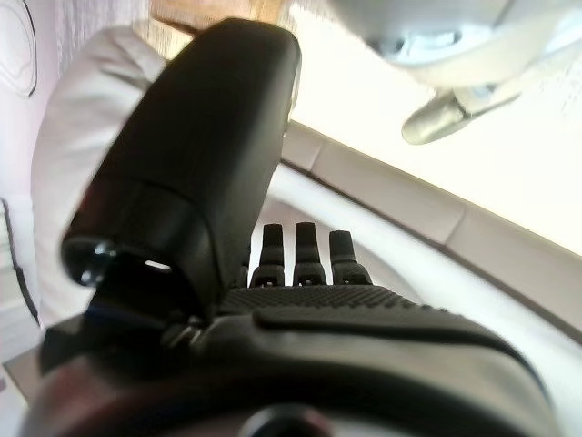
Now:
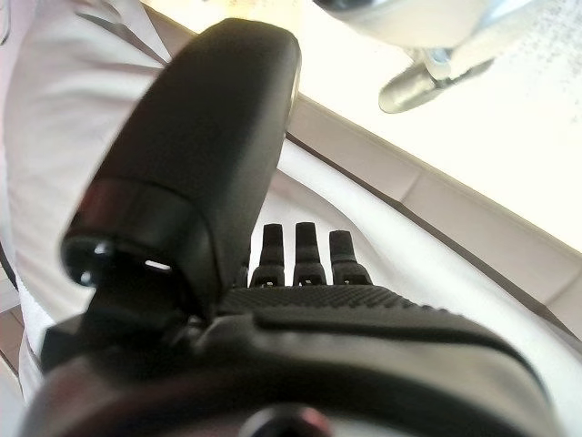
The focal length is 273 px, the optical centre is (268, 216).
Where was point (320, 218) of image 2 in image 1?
hidden
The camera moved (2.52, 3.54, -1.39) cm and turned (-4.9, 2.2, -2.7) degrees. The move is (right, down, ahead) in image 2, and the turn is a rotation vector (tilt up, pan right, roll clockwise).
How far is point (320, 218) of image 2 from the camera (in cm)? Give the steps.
Same point in image 1: hidden, so can't triangulate
Depth by eye ≈ 38.7 cm
